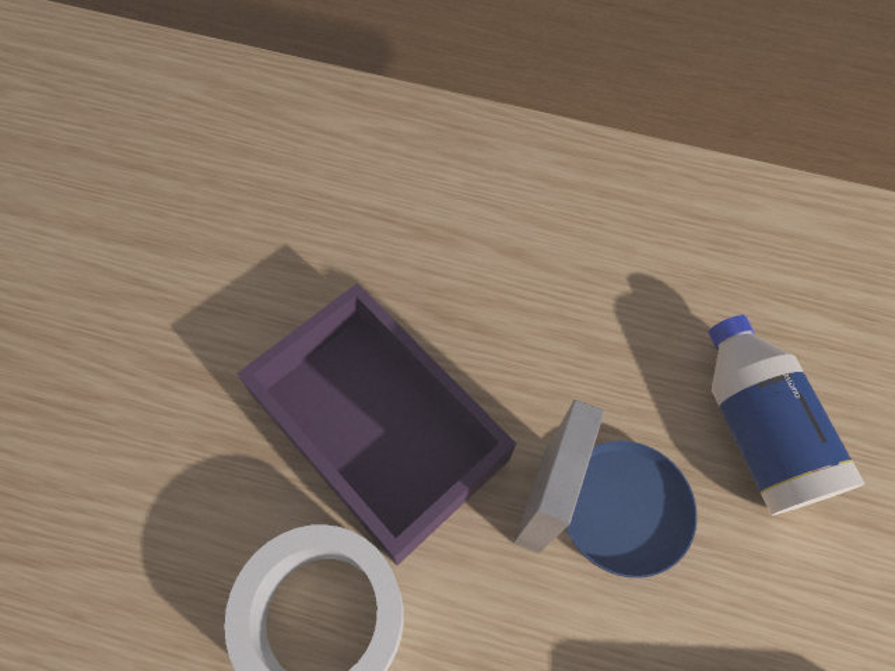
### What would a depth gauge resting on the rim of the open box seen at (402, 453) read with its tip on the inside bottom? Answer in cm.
3.6 cm

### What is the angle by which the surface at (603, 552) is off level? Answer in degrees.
0°

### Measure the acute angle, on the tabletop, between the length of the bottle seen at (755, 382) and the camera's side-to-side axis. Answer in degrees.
74°

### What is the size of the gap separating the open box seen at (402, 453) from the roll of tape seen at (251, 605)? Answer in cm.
0.5 cm

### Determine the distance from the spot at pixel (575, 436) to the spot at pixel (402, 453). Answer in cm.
15.0 cm

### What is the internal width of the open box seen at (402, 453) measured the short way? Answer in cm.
9.3 cm

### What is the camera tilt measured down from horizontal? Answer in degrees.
65°

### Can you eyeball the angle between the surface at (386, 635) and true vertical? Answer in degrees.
90°

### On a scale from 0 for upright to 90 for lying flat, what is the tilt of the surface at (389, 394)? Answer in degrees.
90°

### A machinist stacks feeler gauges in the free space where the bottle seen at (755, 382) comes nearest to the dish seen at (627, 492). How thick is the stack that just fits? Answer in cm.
4.4 cm

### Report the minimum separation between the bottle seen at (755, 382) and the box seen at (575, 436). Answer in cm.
11.5 cm

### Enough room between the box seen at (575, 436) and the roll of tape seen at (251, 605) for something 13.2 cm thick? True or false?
False

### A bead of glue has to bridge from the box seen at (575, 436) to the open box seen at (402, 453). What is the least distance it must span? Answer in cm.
2.2 cm

